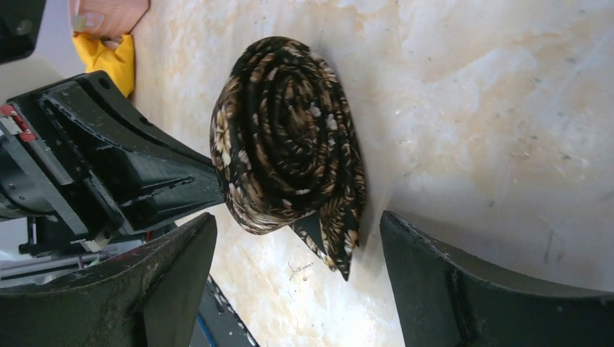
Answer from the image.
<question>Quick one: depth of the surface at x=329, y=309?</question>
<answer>around 18.9 cm</answer>
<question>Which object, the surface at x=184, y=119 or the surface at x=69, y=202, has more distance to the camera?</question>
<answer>the surface at x=184, y=119</answer>
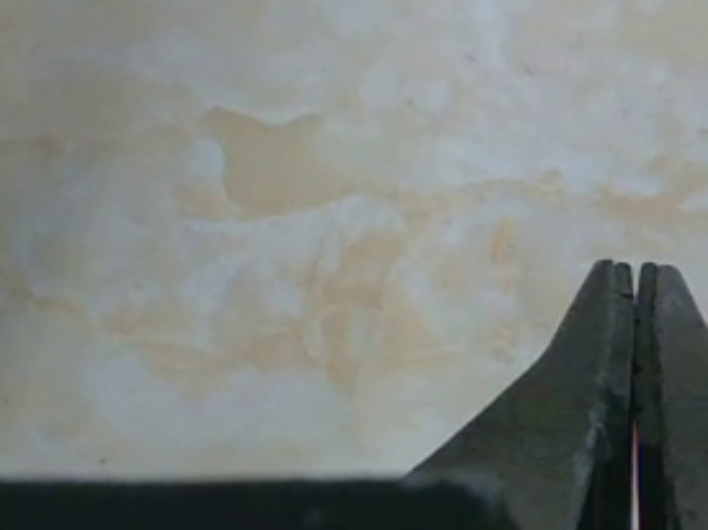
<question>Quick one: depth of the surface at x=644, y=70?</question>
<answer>around 33.7 cm</answer>
